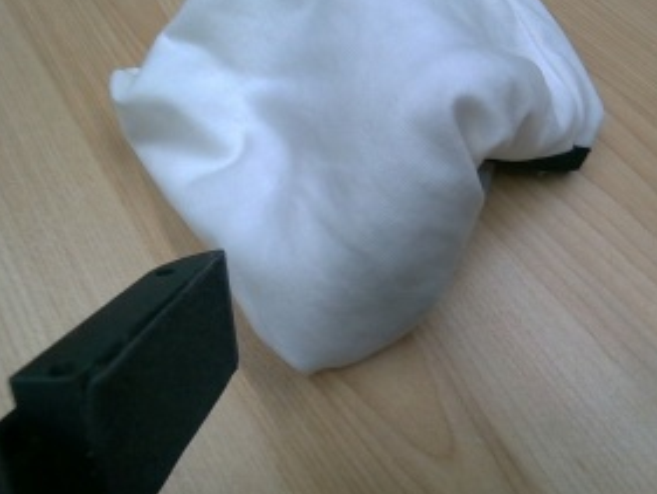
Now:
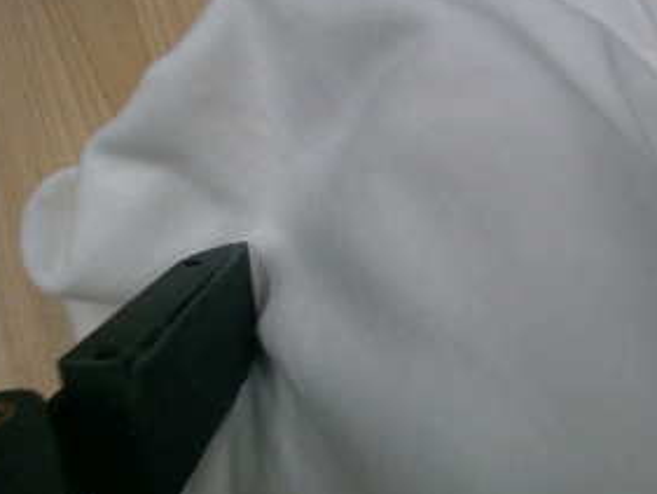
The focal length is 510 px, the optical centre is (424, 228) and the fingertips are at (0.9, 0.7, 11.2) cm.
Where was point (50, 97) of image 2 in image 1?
[101, 41]
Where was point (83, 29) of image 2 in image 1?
[116, 2]
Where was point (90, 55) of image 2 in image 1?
[124, 17]
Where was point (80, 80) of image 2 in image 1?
[121, 31]
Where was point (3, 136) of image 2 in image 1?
[74, 65]
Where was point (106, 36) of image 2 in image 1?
[133, 6]
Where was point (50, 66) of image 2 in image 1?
[97, 24]
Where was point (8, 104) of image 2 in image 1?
[73, 46]
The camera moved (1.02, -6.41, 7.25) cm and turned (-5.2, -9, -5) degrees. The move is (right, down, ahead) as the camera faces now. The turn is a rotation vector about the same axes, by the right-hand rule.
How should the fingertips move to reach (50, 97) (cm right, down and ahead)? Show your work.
In image 1: (101, 41)
Lens distortion: small
Without the rotation = (101, 41) rotated by (5.2, 9, 5) degrees = (212, -19)
Shift in x = 212 - 50 = 162 px
Pixels from centre = 212 - 424 = -212 px
Depth = (focal length · move right - pixels from centre · move ahead) / shift = (510 · 1.02 - (-212) · 7.25) / 162 = (520.2 - (-1537)) / 162 = 2057.2 / 162 = 12.7 cm
Right of the camera = (x - centre x) · depth / focal length = (50 - 424) · 12.7 / 510 = -9.3 cm
Down from the camera = (y - centre y) · depth / focal length = (97 - 228) · 12.7 / 510 = -3.3 cm
From the fingertips = (right, down, depth) - fingertips = (-9.3, -3.3, 12.7) - (0.9, 0.7, 11.2) = (-10.2, -4.0, 1.5) cm
Between the fingers? no
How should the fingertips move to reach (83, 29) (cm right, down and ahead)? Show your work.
In image 1: (116, 2)
Lens distortion: small
Without the rotation = (116, 2) rotated by (5.2, 9, 5) degrees = (227, -58)
Shift in x = 227 - 83 = 144 px
Pixels from centre = 227 - 424 = -197 px
Depth = (focal length · move right - pixels from centre · move ahead) / shift = (510 · 1.02 - (-197) · 7.25) / 144 = (520.2 - (-1428.25)) / 144 = 1948.45 / 144 = 13.5 cm
Right of the camera = (x - centre x) · depth / focal length = (83 - 424) · 13.5 / 510 = -9.0 cm
Down from the camera = (y - centre y) · depth / focal length = (29 - 228) · 13.5 / 510 = -5.3 cm
From the fingertips = (right, down, depth) - fingertips = (-9.0, -5.3, 13.5) - (0.9, 0.7, 11.2) = (-9.9, -6.0, 2.3) cm
Between the fingers? no
